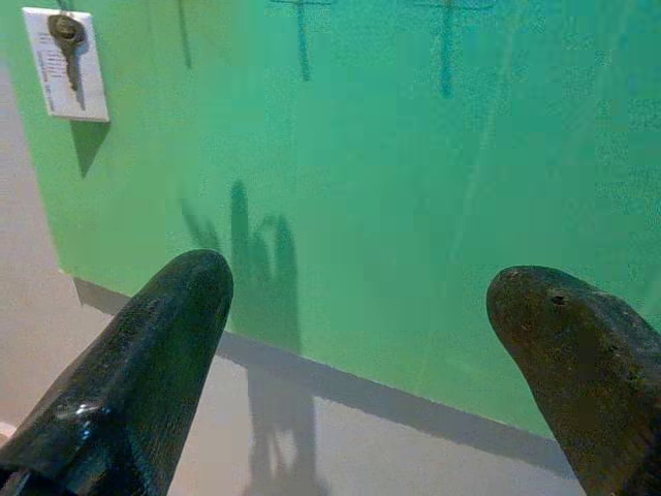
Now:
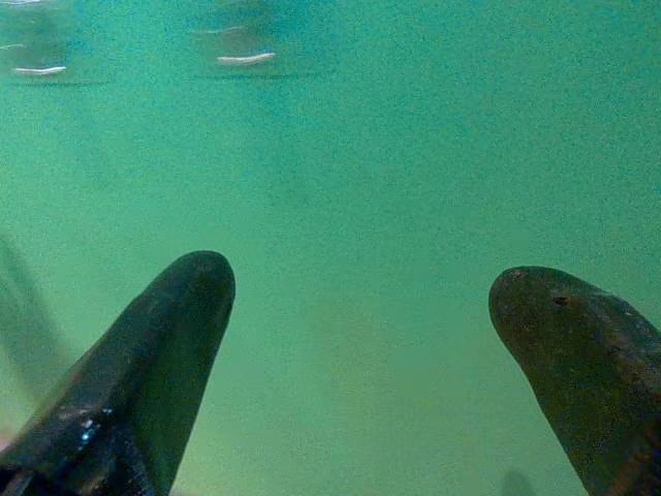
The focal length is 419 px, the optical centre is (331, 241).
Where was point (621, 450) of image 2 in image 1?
on the gripper
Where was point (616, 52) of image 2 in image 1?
out of view
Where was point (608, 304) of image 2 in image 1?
on the gripper
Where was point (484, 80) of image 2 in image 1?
[601, 22]
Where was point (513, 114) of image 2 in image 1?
[614, 43]
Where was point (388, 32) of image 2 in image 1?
out of view
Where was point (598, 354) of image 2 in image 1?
on the gripper
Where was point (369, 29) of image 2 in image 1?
out of view
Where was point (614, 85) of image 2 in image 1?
out of view
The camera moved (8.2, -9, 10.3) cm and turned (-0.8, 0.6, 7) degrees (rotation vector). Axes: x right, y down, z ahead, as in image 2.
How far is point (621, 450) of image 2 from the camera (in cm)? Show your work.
In image 1: it moves with the camera, so can't triangulate
Depth ≈ 6.3 cm
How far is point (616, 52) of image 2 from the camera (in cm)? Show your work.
In image 1: out of view, so can't triangulate
Depth ≈ 10.8 cm
